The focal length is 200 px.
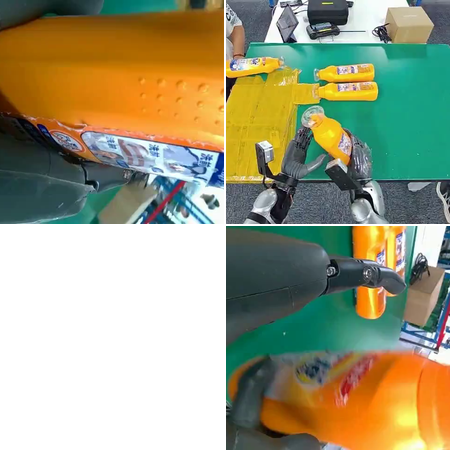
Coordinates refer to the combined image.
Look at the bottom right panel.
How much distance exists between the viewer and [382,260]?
0.415 metres

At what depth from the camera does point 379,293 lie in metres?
0.465

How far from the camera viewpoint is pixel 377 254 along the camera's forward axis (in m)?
0.391

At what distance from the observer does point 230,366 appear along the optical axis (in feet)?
0.944
